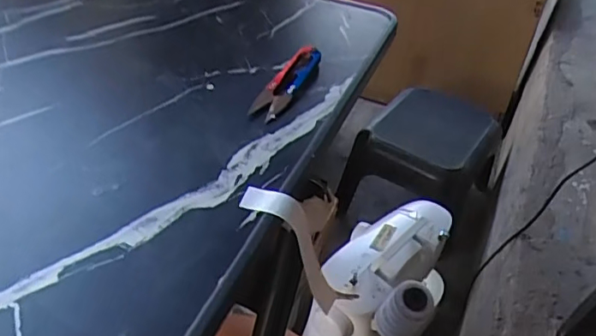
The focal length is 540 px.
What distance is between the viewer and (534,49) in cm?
150.2

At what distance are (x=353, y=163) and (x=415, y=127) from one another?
25.0 cm

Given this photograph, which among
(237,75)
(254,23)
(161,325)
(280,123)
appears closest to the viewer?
(161,325)

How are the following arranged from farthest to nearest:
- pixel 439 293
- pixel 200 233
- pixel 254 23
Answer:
pixel 439 293
pixel 254 23
pixel 200 233

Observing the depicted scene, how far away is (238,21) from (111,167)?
22.6 centimetres

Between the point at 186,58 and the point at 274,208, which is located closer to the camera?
the point at 274,208

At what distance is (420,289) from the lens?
72.4cm

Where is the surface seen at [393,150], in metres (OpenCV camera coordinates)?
(0.213, -0.039, 1.198)

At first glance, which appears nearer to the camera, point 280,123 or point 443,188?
point 280,123

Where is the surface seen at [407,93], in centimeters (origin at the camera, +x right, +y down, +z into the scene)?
(26.0, -17.6, 127.5)

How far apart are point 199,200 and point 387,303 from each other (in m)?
0.498

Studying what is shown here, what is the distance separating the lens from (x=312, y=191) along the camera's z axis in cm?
37.9

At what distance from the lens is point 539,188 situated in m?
0.915

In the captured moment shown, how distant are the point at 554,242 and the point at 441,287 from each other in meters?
0.303

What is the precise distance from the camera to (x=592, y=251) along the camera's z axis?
0.817 metres

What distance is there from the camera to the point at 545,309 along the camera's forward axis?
726 millimetres

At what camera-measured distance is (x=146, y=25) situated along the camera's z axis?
0.488m

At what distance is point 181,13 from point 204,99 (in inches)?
5.67

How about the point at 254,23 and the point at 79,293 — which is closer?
the point at 79,293

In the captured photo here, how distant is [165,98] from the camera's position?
40.4 centimetres

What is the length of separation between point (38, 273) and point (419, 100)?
1087mm

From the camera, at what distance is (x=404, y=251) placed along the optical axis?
863 mm

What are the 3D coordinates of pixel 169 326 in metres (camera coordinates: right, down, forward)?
(-0.061, 0.076, 0.256)
